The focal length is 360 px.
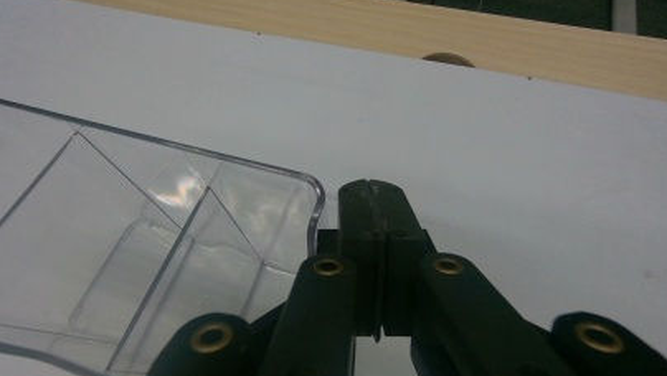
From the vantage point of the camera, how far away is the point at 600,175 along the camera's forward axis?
202 millimetres

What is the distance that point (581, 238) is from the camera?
185 mm

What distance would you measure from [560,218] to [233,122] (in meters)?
0.204

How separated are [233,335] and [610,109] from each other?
0.264 metres

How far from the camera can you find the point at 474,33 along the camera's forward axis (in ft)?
0.981

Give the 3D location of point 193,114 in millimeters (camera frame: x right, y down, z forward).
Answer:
(-96, -50, 246)

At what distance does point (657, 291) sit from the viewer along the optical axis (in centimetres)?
17.0

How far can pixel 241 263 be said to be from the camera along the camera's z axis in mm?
189

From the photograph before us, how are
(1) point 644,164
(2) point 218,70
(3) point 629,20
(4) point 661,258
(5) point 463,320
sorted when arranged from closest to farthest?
(5) point 463,320, (4) point 661,258, (1) point 644,164, (2) point 218,70, (3) point 629,20

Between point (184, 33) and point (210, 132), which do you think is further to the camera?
point (184, 33)

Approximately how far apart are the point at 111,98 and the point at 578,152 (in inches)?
12.32

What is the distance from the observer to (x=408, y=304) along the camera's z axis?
78 millimetres

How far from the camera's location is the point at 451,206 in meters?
0.199

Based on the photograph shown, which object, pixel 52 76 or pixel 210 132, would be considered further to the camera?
pixel 52 76

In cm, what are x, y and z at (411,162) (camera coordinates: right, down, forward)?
(4.7, -1.5, 21.5)

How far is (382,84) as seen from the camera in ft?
0.814

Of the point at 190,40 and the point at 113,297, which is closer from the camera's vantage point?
the point at 113,297

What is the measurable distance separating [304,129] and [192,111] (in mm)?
81

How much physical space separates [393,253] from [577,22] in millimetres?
1530

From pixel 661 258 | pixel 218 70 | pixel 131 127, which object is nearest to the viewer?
pixel 661 258

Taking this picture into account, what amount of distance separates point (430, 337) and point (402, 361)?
107 mm

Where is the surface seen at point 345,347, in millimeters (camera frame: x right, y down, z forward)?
(2, 24, 53)

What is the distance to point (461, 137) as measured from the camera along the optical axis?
0.726ft
